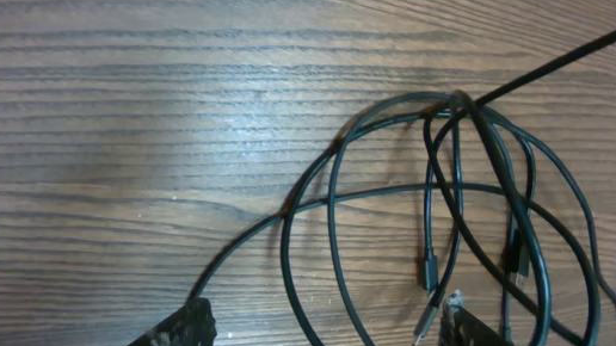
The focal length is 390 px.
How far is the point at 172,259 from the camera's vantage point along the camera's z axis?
0.714 ft

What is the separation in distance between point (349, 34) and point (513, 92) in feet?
0.466

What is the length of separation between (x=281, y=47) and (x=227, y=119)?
5.3 cm

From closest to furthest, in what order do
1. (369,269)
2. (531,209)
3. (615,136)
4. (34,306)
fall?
(34,306)
(369,269)
(531,209)
(615,136)

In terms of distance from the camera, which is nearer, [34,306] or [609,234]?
[34,306]

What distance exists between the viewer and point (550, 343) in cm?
32.1

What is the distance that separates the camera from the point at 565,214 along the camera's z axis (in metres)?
0.316

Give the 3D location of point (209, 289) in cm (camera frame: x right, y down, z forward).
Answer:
(-5.6, 6.7, 22.5)

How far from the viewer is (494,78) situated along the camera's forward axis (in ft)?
0.925

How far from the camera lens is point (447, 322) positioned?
88 millimetres

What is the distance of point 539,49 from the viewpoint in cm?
29.4

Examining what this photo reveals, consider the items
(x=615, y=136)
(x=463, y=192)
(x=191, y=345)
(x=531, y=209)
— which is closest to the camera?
(x=191, y=345)

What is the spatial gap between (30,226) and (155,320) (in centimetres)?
7.8

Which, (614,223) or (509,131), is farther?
(614,223)

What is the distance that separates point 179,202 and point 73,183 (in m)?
0.051

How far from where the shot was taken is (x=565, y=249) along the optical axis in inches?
12.54

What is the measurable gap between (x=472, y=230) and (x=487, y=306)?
6.5cm

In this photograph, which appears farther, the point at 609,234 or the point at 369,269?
the point at 609,234

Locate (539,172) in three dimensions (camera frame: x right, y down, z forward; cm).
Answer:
(18.8, -0.1, 30.3)

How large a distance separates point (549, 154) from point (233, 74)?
0.824 ft

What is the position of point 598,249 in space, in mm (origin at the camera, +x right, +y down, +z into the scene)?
(266, 70, 333)

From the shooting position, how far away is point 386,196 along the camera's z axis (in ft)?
0.847

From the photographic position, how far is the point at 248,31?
223 mm
